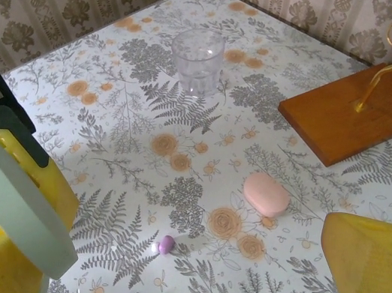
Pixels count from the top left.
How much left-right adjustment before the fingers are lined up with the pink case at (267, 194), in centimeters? Best guess: 10.5 centimetres right.
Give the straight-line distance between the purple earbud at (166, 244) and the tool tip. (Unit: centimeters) Around 27.6 centimetres, I'd say.
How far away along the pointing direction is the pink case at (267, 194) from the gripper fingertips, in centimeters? About 21.7 centimetres, forward only.
